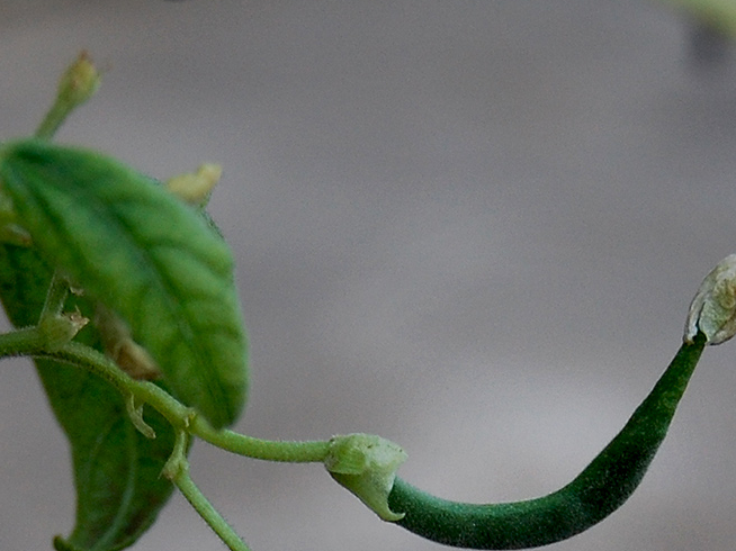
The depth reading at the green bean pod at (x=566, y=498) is 18 cm.
